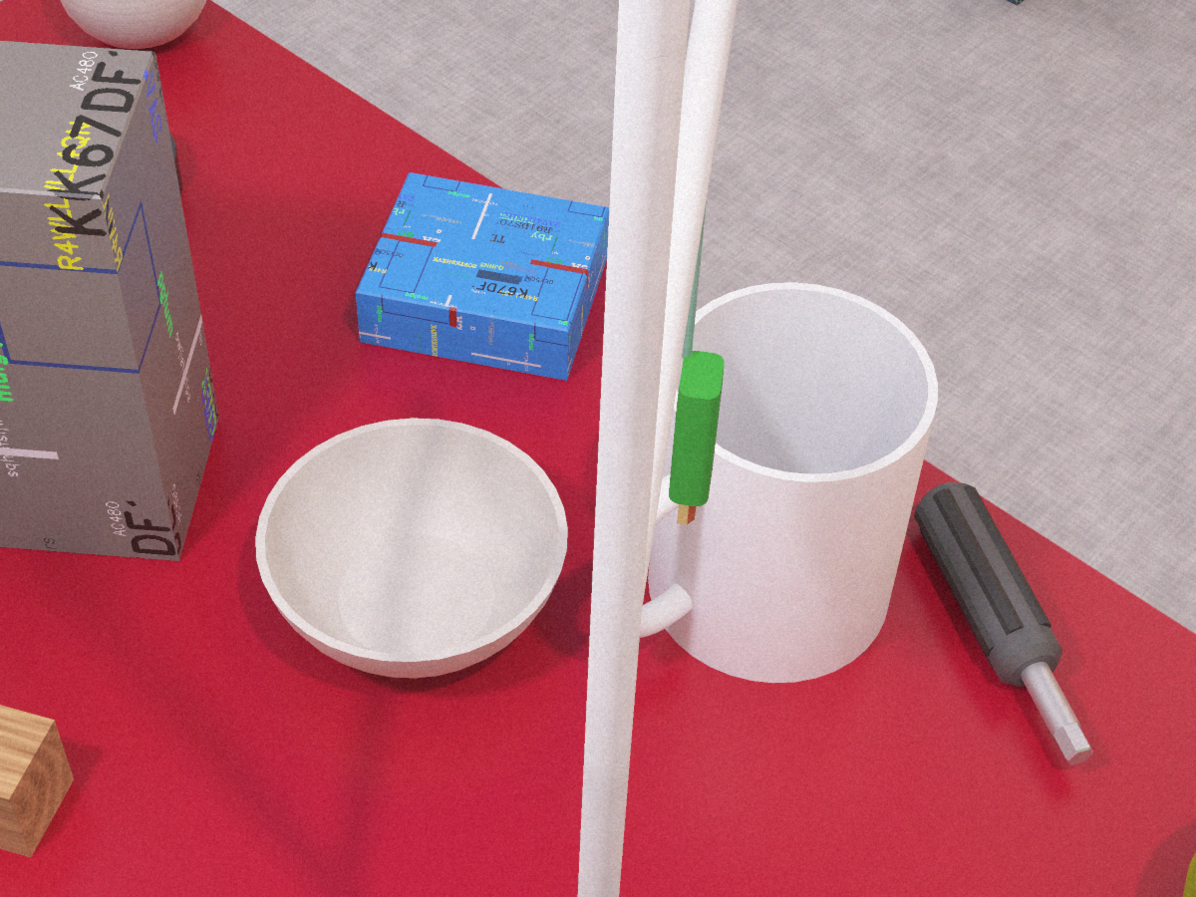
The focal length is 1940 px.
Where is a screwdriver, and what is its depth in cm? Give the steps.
Position in the image: (999, 605)
Edge pixels: (978, 640), (1041, 607)
Size in the image = sqrt((1041 - 978)**2 + (640 - 607)**2) = 71 px
Real size ~ 2.3 cm
Distance = focal length * real size / size in the image = 1940 * 2.3 / 71 = 62.8 cm
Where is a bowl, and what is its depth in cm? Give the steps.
Position in the image: (412, 545)
Edge pixels: (256, 548), (566, 548)
Size in the image = 566 - 256 = 310 px
Real size ~ 9.9 cm
Distance = focal length * real size / size in the image = 1940 * 9.9 / 310 = 62.0 cm
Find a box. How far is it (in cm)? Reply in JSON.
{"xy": [483, 275], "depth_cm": 72.2}
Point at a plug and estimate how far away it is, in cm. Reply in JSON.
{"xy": [695, 432], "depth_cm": 48.0}
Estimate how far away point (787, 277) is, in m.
1.668
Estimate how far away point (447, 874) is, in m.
0.589
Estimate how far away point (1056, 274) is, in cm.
168.1
